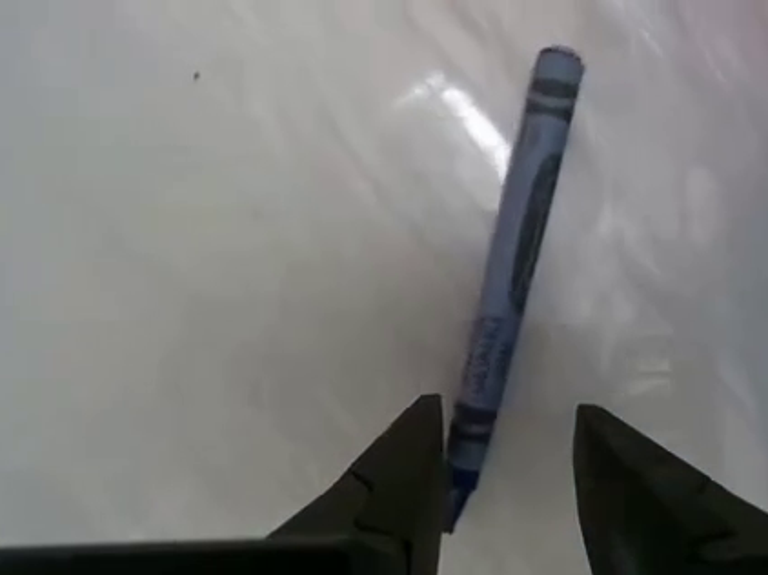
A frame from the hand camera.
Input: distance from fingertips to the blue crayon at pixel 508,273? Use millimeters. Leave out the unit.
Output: 29
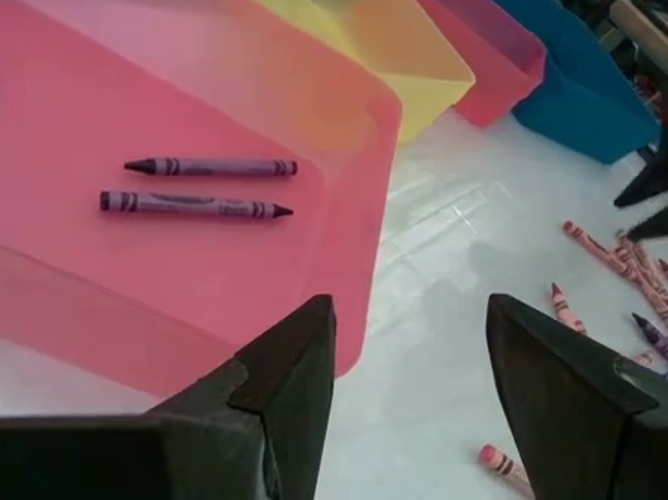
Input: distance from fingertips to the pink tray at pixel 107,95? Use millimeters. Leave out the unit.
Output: 230
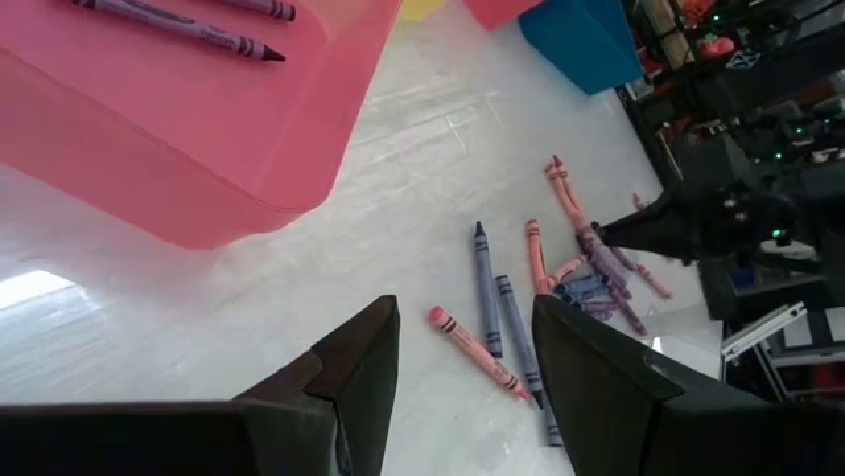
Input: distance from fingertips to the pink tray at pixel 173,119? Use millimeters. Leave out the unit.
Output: 149
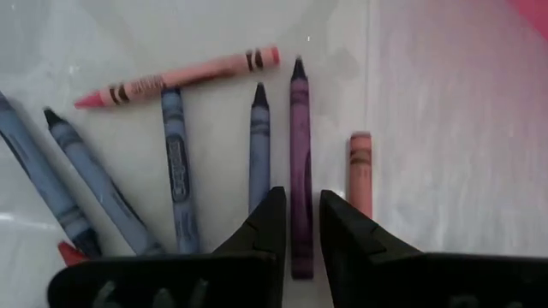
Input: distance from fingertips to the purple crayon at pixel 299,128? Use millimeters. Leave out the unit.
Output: 29
